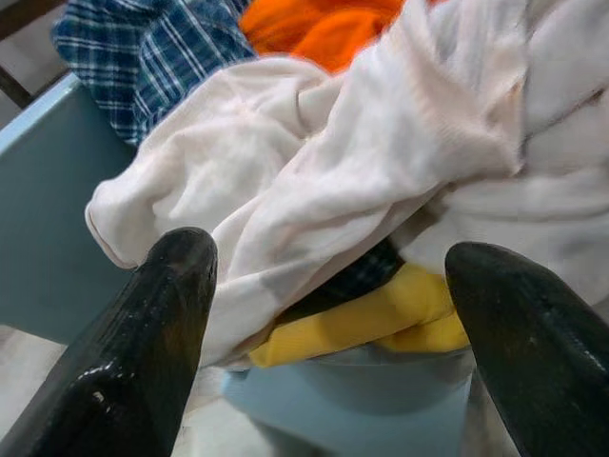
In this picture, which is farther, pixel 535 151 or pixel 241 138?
pixel 241 138

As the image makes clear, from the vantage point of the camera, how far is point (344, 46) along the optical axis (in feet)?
0.660

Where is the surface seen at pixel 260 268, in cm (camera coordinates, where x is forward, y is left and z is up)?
(15.6, 1.8, -1.5)

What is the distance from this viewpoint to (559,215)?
12.8cm

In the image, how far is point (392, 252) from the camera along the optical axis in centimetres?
17.2

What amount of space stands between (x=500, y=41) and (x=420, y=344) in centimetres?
12.2

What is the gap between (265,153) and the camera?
0.553 feet

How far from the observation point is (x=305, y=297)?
18.1 centimetres

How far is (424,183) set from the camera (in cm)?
12.8

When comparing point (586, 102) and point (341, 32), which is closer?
point (586, 102)

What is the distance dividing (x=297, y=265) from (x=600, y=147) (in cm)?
11.0

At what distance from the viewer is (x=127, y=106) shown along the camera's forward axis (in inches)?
10.78

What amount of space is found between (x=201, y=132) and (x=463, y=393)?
0.415 meters

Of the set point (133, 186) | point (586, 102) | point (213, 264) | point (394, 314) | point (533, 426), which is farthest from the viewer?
point (133, 186)

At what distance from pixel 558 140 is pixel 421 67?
5.2cm

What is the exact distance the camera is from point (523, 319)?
0.230 feet

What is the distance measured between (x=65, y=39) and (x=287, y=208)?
226 millimetres

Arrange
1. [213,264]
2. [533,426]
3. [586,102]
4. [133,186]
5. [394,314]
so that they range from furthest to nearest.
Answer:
[133,186]
[394,314]
[586,102]
[213,264]
[533,426]

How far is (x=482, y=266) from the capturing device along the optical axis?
85mm

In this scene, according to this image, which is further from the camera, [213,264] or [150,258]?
[213,264]

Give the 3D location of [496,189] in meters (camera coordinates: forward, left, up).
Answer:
(0.134, -0.068, 0.015)

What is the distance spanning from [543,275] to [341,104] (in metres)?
0.094

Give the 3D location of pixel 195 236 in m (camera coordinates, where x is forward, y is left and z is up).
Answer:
(0.096, 0.028, -0.001)
